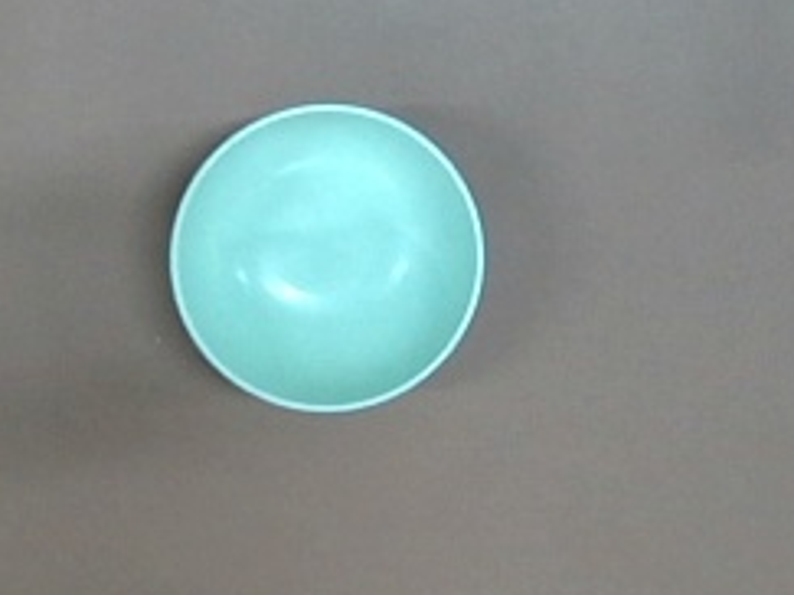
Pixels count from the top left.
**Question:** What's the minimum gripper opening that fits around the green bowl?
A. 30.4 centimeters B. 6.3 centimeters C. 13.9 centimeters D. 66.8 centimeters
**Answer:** C

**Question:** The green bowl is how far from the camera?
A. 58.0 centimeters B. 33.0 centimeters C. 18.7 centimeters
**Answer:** A

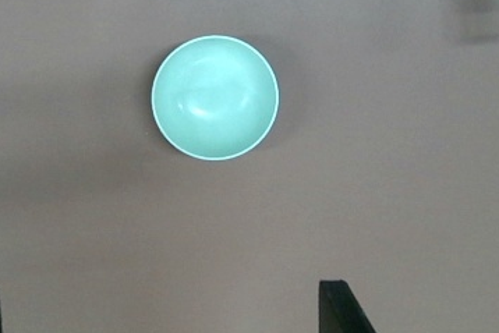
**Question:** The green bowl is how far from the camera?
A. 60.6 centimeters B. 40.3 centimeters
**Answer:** A

